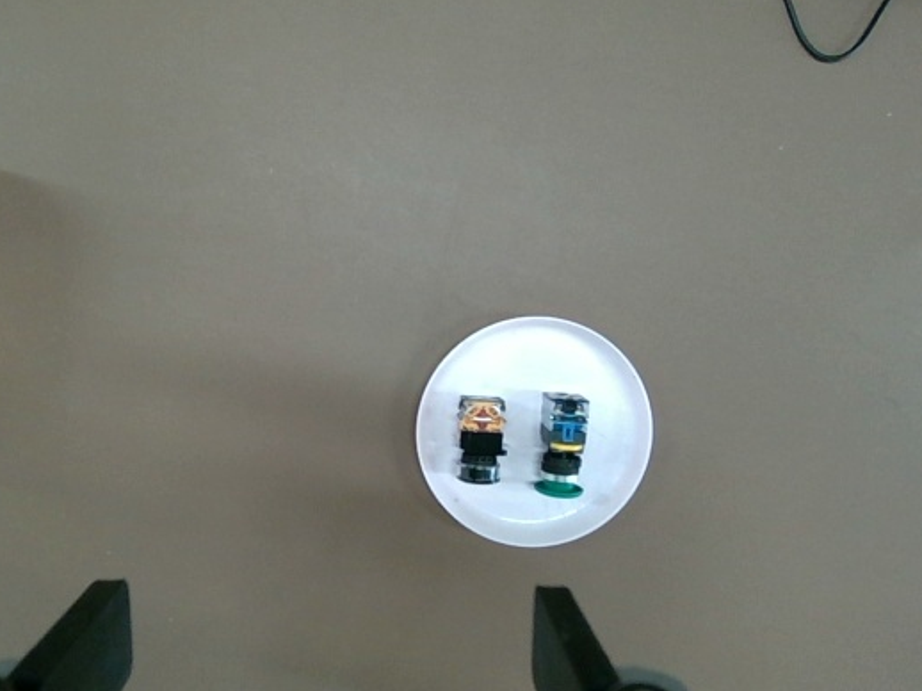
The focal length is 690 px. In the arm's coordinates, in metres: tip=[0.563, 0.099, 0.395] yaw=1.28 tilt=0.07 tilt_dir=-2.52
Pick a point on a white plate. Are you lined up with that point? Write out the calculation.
White plate: at (515, 358)
Where the gripper would land: (391, 388)
Offset right in the image ~ 0.098 m
Offset up in the image ~ 0.024 m
Image right, in the arm's axes = (cos(yaw), sin(yaw)) = (cos(1.28), sin(1.28)) = (0.287, 0.958)
Image up, in the arm's axes = (-sin(yaw), cos(yaw)) = (-0.958, 0.287)
Move = offset right * image right + offset up * image up = 0.098 * (0.287, 0.958) + 0.024 * (-0.958, 0.287) = (0.005, 0.101) m
Target = tip + move = (0.563, 0.099) + (0.005, 0.101) = (0.568, 0.200) m
Distance to move = sqrt(0.005**2 + 0.101**2) = 0.101 m
Lined up (within 0.02 m)? 0.101 >= 0.02, so no
